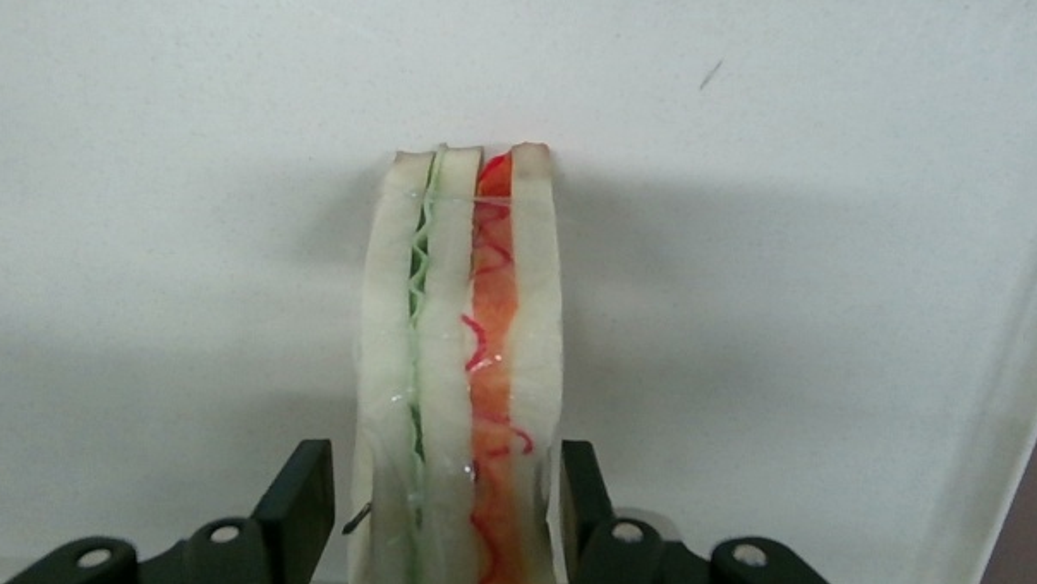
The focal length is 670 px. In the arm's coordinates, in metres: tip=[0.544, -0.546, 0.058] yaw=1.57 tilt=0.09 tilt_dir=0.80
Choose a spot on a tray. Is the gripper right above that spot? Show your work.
Tray: pixel (771, 54)
Going straight down, the gripper lands at: (449, 469)
Gap right in the image ~ 0.097 m
Gap up in the image ~ 0.101 m
Image right, in the arm's axes = (cos(yaw), sin(yaw)) = (cos(1.57), sin(1.57)) = (0.001, 1.000)
Image up, in the arm's axes = (-sin(yaw), cos(yaw)) = (-1.000, 0.001)
Move = gap right * image right + gap up * image up = 0.097 * (0.001, 1.000) + 0.101 * (-1.000, 0.001) = (-0.101, 0.097) m
New position = tip + move = (0.544, -0.546) + (-0.101, 0.097) = (0.443, -0.449) m
Distance to move = sqrt((-0.101)**2 + 0.097**2) = 0.140 m
Lined up (within 0.02 m)? 0.140 >= 0.02, so no
